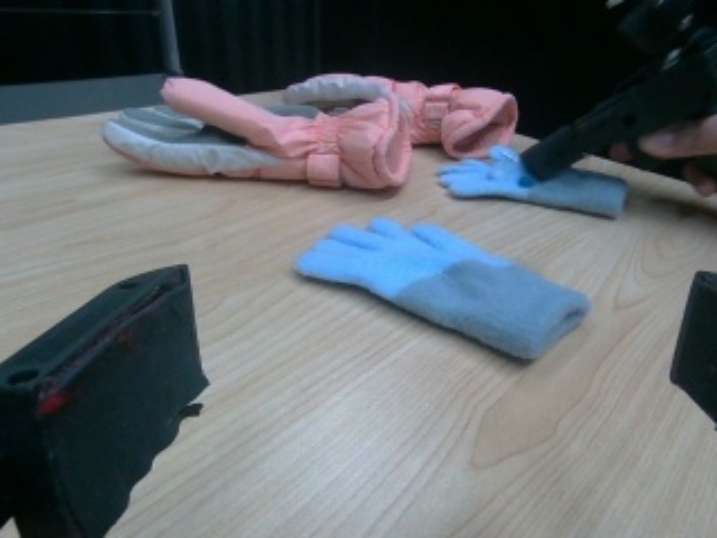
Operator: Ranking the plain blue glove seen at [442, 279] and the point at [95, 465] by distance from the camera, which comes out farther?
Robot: plain blue glove seen at [442, 279]
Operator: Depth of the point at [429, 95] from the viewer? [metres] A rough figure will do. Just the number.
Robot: 0.42
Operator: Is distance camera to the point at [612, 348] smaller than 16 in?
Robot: Yep
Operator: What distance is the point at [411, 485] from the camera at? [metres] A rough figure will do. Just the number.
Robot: 0.15
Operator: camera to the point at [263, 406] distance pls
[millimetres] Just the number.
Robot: 172
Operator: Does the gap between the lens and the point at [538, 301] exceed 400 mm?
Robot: Nope
